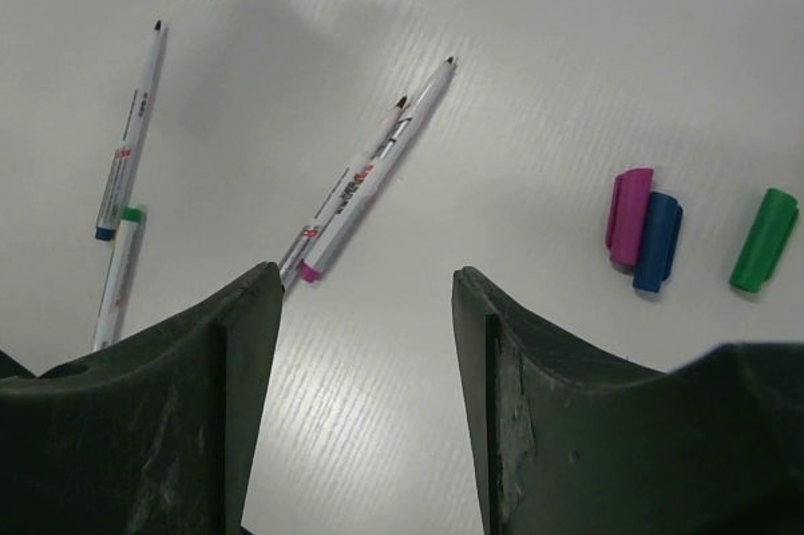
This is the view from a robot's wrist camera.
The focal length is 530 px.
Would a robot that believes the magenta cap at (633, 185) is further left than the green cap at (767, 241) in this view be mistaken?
no

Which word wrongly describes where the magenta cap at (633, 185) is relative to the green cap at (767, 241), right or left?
right

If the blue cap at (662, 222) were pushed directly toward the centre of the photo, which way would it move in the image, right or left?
left

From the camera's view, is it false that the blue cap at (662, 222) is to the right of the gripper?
no

